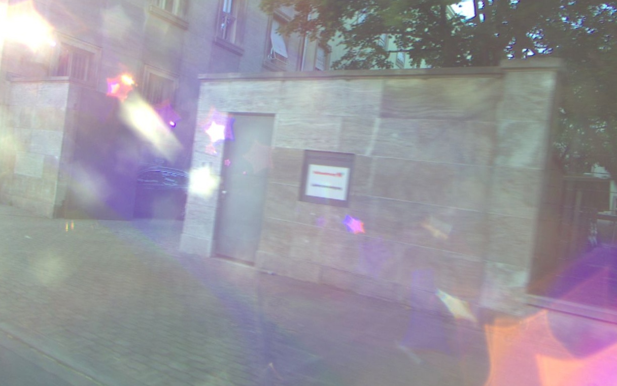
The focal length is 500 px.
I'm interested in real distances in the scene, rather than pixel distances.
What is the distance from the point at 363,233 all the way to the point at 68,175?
7542 millimetres

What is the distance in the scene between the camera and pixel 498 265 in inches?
243

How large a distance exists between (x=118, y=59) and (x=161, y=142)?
10.0 feet

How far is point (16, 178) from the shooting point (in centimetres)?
1188

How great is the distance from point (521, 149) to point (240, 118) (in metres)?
4.50

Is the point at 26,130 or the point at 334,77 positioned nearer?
the point at 334,77

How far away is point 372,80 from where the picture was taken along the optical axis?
7.39 meters

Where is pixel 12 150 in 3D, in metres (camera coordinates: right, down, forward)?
(-7.49, -1.03, 12.03)

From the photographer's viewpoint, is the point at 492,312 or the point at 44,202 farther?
the point at 44,202

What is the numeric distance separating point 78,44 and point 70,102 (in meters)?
3.53

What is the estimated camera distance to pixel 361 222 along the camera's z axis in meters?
7.33

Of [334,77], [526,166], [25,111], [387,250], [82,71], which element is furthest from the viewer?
[82,71]

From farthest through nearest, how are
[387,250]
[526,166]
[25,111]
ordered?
[25,111] → [387,250] → [526,166]

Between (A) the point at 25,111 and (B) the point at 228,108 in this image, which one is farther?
(A) the point at 25,111

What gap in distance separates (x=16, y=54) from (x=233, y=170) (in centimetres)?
784

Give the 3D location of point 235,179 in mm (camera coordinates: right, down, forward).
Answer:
(-1277, -223, 8587)

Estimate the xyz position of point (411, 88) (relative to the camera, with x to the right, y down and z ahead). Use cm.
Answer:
(141, -140, 710)

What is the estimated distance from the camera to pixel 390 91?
720 centimetres

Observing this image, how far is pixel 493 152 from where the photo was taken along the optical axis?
6537 millimetres

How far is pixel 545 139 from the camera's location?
19.7ft

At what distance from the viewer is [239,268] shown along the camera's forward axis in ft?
26.5

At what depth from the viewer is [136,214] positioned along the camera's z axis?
1482 centimetres

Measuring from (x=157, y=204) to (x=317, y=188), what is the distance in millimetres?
7718
